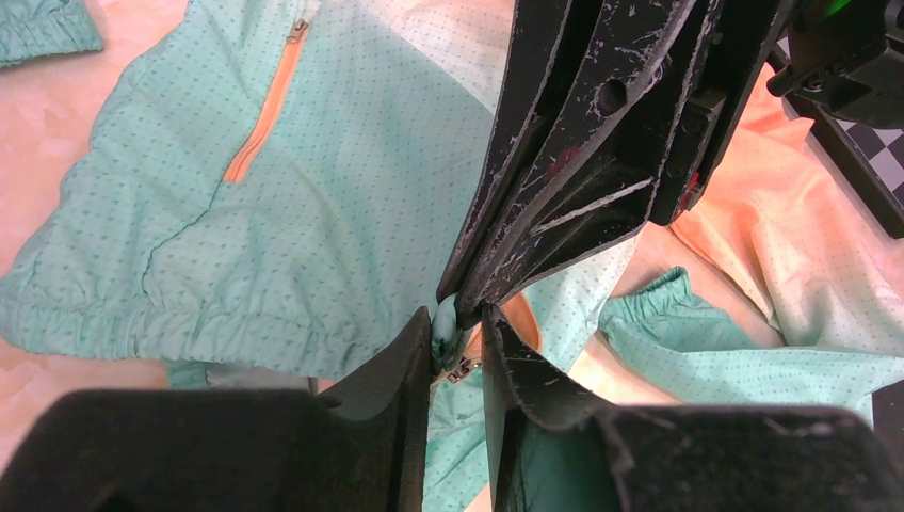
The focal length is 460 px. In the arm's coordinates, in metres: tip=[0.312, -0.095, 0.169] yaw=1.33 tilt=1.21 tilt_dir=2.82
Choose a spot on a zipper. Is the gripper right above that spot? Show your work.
Zipper: at (277, 91)
Spot straight below the gripper: (459, 315)
Gap right in the image ≈ -0.096 m
Gap up in the image ≈ 0.173 m
Image right, in the arm's axes = (cos(yaw), sin(yaw)) = (cos(1.33), sin(1.33)) = (0.238, 0.971)
Image up, in the arm's axes = (-sin(yaw), cos(yaw)) = (-0.971, 0.238)
Move = gap right × image right + gap up × image up = -0.096 × (0.238, 0.971) + 0.173 × (-0.971, 0.238) = (-0.191, -0.052) m
New position = tip + move = (0.312, -0.095) + (-0.191, -0.052) = (0.121, -0.147) m
Distance to move = √((-0.191)² + (-0.052)²) = 0.198 m
Lined up (within 0.02 m)? 0.198 ≥ 0.02, so no
